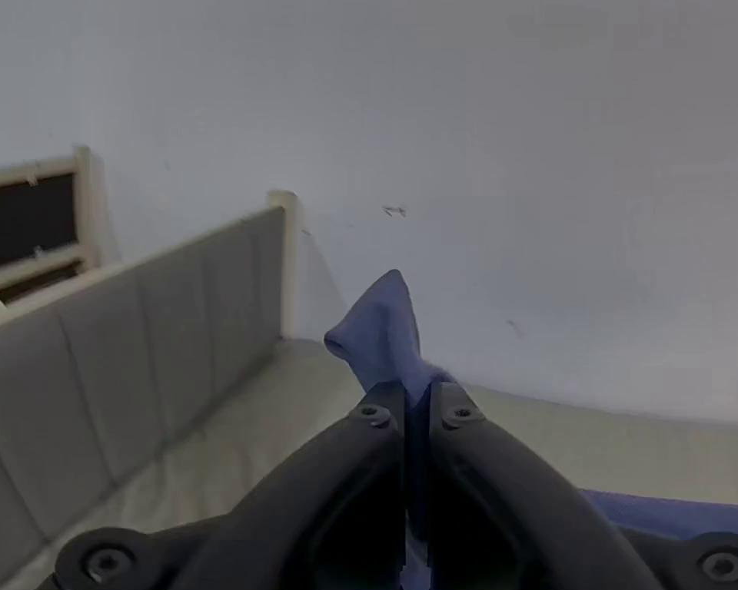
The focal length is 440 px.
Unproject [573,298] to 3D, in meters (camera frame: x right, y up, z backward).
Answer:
(0.463, -0.022, -0.930)

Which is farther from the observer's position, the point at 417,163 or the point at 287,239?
the point at 287,239

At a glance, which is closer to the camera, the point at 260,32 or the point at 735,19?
the point at 735,19

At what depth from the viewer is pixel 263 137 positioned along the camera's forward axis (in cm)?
103.6

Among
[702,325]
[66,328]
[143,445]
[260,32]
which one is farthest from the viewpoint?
[260,32]

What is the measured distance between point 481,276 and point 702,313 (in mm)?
551

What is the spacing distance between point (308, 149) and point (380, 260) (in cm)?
32.2

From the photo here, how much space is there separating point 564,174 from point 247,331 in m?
0.784

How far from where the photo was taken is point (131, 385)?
2.182 feet

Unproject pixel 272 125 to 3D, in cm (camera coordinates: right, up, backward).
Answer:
(-24.9, 41.2, -101.5)

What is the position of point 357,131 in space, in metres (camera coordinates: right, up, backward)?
(-0.030, 0.372, -0.951)

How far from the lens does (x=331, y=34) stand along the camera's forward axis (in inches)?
34.54

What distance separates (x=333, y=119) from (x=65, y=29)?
1.196m

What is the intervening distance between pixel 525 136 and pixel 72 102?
152.1 centimetres

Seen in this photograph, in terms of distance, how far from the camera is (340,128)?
96.2 centimetres

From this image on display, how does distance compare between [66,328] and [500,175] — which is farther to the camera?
[500,175]

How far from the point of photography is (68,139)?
1.317m

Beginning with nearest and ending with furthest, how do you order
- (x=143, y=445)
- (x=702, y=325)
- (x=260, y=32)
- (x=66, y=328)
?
(x=66, y=328) < (x=143, y=445) < (x=702, y=325) < (x=260, y=32)

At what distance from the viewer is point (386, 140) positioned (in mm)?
936

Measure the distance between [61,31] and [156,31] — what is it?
1.883 feet

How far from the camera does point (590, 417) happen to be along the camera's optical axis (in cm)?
95.8

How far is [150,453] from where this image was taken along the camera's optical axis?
2.398ft

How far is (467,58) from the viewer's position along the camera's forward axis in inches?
31.65
